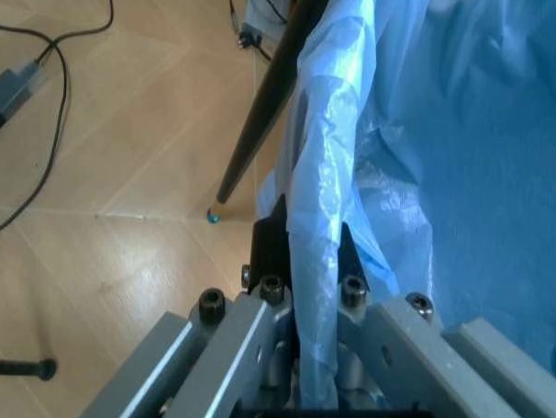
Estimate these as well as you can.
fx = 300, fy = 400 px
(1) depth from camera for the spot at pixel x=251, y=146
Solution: 0.545 m
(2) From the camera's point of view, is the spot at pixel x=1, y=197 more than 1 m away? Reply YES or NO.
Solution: NO
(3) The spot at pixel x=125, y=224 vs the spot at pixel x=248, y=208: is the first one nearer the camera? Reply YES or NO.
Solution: YES
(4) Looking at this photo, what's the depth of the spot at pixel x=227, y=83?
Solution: 0.911 m
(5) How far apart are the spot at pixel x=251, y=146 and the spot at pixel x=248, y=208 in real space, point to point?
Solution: 0.327 m
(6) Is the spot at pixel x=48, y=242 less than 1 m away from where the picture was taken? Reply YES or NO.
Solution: YES
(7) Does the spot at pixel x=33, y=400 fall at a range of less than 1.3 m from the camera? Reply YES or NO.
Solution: YES
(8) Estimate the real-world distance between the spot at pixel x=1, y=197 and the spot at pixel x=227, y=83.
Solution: 0.601 m
